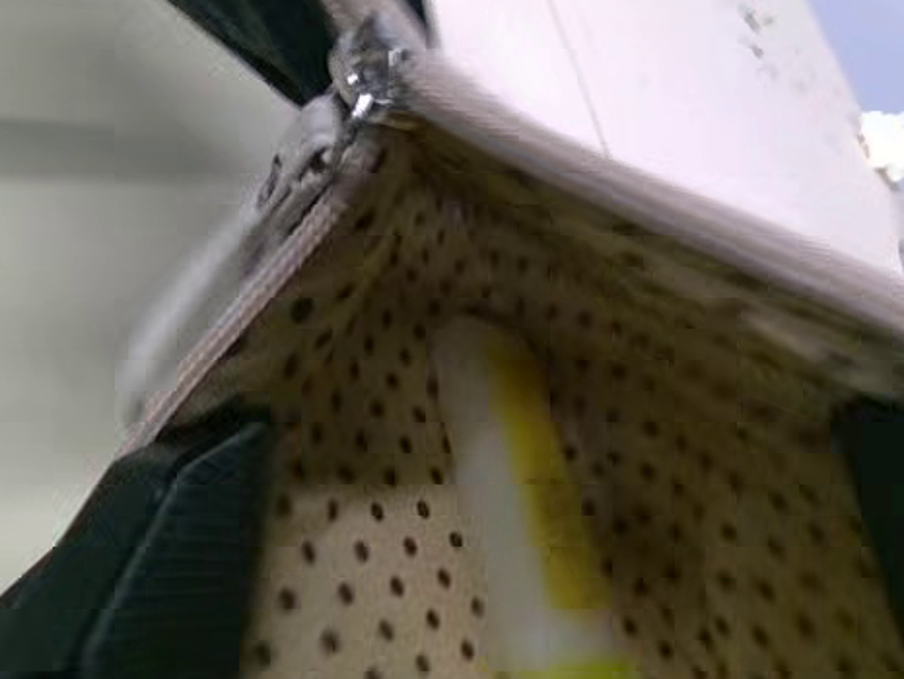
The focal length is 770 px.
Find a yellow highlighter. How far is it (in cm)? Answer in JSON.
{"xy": [547, 607], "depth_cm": 13.0}
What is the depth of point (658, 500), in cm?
13.1
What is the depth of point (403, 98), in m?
0.072
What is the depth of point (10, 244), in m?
0.138
